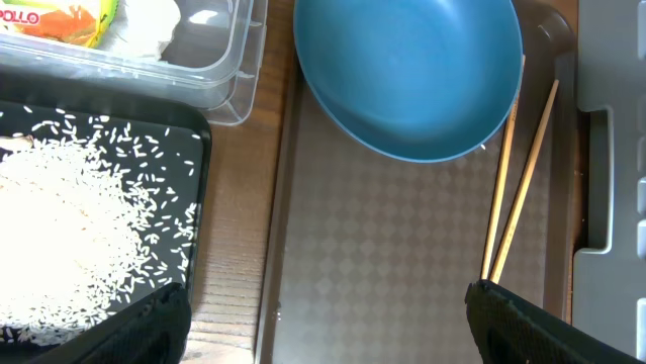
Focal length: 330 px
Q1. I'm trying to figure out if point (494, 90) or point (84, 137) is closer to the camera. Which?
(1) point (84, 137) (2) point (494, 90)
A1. (1)

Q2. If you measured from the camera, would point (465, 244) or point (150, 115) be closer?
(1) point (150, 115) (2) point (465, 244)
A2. (1)

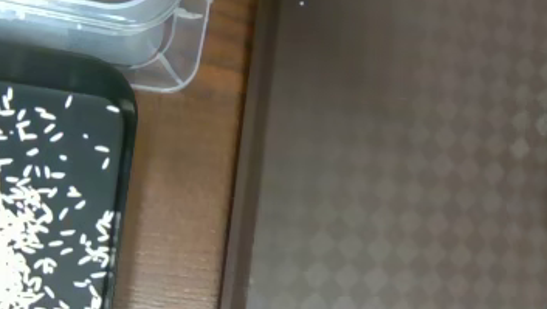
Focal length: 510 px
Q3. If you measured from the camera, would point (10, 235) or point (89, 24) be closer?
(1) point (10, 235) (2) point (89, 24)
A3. (2)

